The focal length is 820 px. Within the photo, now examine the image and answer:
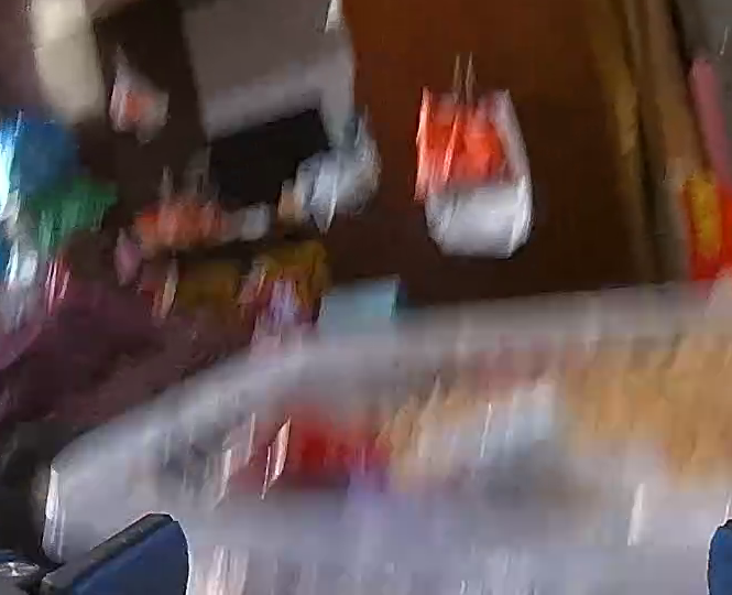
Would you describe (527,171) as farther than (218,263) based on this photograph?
No

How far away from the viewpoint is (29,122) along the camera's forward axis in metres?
3.116

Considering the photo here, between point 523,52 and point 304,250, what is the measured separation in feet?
3.425

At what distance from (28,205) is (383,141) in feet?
4.823

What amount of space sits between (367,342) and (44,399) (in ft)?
3.652

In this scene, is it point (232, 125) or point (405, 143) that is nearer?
point (405, 143)

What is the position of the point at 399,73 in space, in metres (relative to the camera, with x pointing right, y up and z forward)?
(0.097, 0.714, 2.550)

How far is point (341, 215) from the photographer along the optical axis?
9.161 feet

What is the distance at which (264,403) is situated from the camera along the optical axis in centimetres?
41.1

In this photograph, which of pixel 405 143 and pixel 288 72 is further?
pixel 288 72

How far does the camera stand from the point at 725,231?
2359 mm

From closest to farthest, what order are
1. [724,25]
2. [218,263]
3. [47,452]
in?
1. [47,452]
2. [724,25]
3. [218,263]

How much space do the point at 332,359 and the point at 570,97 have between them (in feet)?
6.817

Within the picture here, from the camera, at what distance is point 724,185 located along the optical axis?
7.944ft

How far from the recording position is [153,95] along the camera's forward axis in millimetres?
3319

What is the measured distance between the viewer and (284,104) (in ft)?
10.771

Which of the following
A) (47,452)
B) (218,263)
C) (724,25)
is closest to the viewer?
(47,452)

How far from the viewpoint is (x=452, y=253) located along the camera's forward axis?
262.0 cm

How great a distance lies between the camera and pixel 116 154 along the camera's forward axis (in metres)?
3.242

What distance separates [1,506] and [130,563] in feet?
3.437

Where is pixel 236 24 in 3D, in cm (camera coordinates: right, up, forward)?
(-56.6, 115.4, 333.2)

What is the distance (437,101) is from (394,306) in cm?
66.9

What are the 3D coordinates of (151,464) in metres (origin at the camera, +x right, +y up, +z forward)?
(-0.090, -0.068, 0.329)
